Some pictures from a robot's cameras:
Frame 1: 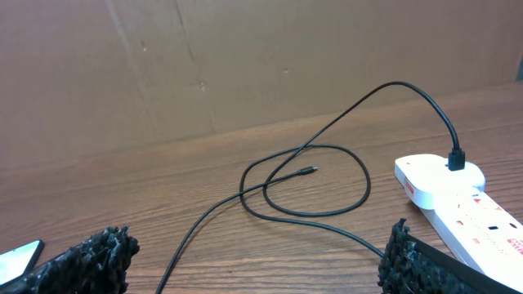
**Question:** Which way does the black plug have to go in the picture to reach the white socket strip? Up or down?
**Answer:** down

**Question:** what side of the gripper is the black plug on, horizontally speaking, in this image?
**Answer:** right

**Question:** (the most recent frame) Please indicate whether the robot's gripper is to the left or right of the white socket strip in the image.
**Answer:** left

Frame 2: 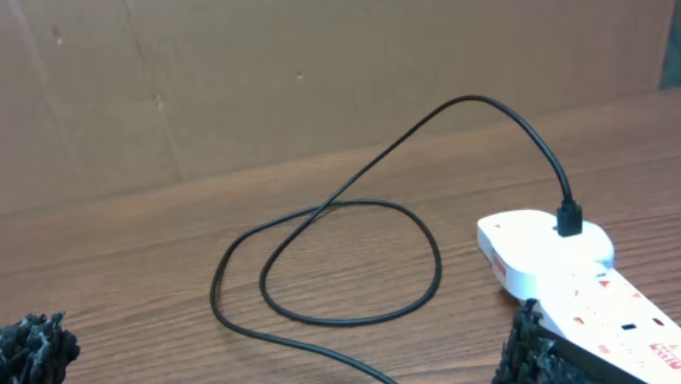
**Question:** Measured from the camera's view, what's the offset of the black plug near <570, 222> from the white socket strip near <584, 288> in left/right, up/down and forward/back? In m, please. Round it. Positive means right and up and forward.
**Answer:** [-0.01, 0.04, 0.00]

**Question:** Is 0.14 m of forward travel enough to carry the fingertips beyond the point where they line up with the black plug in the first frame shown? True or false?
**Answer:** false

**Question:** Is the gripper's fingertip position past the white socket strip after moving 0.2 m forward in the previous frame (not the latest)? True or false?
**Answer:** true

